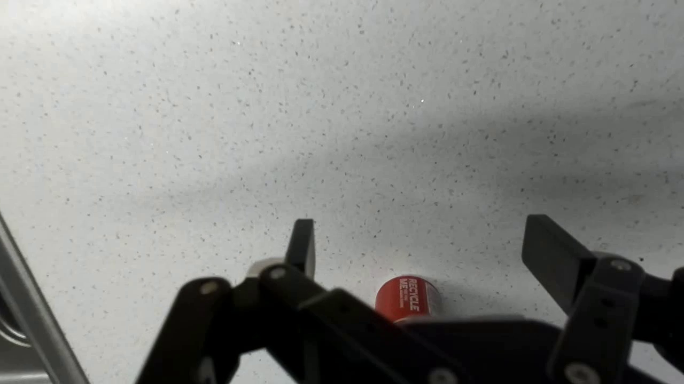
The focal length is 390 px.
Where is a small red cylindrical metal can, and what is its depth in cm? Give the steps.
Position in the image: (407, 299)
Opposite edges: (376, 302), (437, 292)
Size in pixels = sqrt((437 - 376)^2 + (302 - 292)^2) = 62 px
Physical size: about 5.2 cm
Depth = focal length * physical size / size in pixels = 390 * 5.2 / 62 = 32.7 cm
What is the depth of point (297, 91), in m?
0.290
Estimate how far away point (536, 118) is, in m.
0.279
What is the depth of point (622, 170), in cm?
28.6
